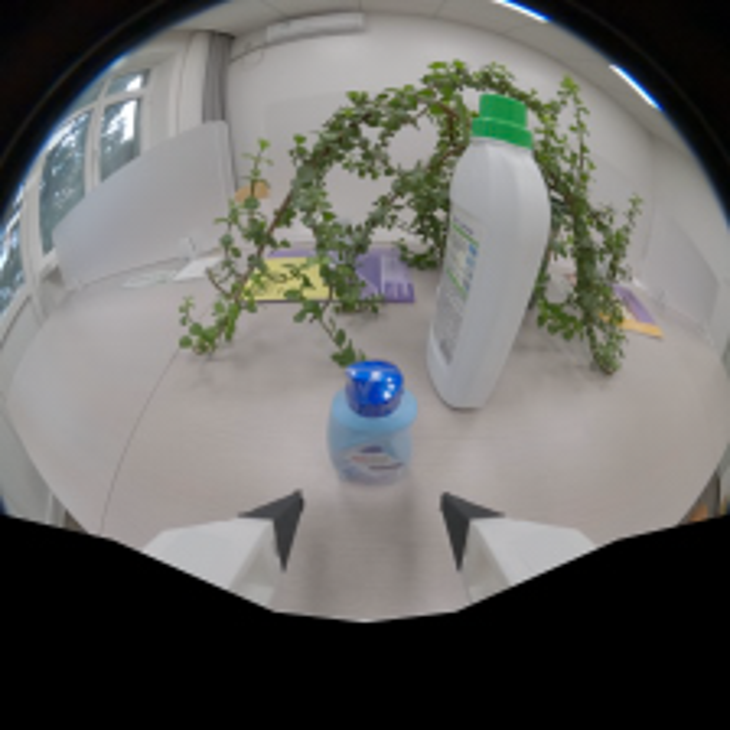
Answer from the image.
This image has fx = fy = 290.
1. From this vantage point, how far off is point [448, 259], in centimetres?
~20.4 cm
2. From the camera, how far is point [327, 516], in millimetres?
~184 mm
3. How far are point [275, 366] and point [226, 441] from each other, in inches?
~3.8 in
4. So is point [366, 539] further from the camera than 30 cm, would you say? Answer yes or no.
no
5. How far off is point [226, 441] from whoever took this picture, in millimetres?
~226 mm
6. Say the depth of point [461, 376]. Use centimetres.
~21.8 cm
